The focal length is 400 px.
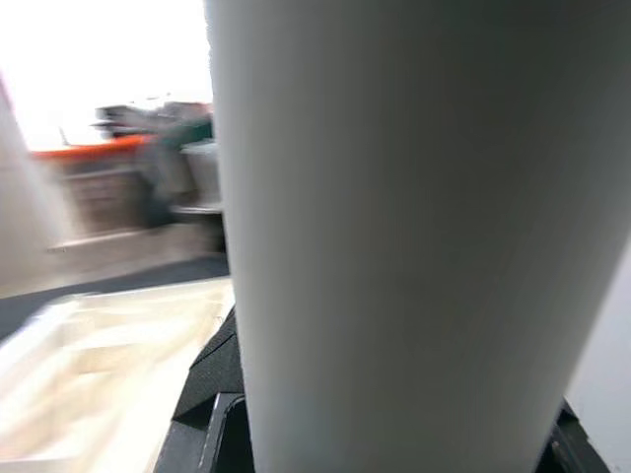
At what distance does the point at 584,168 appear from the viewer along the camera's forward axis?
4.5 cm

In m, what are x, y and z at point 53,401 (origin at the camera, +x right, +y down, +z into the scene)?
(-0.259, 0.164, 0.391)

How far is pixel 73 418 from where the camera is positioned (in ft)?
1.189

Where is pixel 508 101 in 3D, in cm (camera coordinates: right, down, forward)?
(2.0, -1.4, 4.2)

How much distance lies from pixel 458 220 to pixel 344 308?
1.8 centimetres

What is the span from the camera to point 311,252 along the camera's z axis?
0.050 metres

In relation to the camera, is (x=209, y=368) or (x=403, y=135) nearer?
(x=403, y=135)

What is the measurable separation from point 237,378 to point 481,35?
0.202 ft

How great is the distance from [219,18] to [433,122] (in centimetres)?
2.9

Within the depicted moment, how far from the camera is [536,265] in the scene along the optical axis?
0.048 metres

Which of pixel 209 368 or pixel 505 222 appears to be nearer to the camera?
pixel 505 222

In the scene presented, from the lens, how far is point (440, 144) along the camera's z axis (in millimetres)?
43

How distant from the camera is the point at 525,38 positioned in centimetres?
3.9

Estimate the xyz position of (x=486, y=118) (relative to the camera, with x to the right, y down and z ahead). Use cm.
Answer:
(1.8, -1.2, 4.2)

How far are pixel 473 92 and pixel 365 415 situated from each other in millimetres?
45

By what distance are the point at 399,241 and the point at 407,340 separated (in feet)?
0.044

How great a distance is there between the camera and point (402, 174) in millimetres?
45

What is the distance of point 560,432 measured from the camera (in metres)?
0.064

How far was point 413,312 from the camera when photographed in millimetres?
50
